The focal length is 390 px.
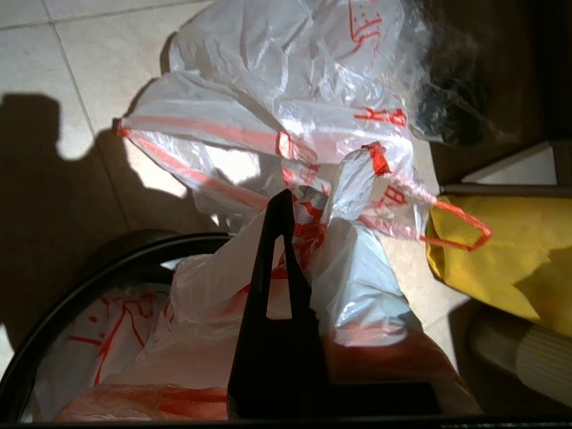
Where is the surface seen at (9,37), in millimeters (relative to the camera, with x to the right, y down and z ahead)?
(-309, -197, 416)

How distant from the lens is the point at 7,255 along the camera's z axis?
42.8 centimetres

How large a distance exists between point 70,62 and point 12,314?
30.5 cm

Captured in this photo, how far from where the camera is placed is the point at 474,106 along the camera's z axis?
69.2 cm

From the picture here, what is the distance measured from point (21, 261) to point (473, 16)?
30.70 inches

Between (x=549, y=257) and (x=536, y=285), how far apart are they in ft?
0.139

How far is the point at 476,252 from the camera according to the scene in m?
0.596

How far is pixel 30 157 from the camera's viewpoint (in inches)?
17.06

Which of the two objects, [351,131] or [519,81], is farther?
[519,81]

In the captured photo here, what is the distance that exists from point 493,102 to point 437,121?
144mm

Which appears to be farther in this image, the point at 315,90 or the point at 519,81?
the point at 519,81

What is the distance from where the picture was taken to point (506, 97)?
2.445 feet

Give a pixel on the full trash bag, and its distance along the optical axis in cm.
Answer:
[270, 78], 34.6 cm

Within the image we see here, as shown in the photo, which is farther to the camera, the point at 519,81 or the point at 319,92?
the point at 519,81

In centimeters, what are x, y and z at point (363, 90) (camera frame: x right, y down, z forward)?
(6.9, -11.1, 35.5)

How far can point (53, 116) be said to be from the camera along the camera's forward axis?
0.442 metres

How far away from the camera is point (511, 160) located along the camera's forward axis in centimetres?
78.2

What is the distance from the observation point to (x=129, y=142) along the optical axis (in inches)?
19.03
